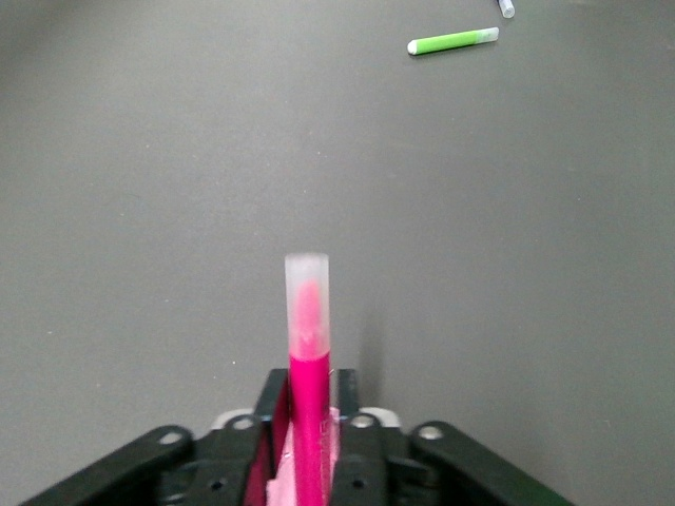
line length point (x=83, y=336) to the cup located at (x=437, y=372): Not visible
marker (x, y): (x=308, y=358)
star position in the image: Star not visible
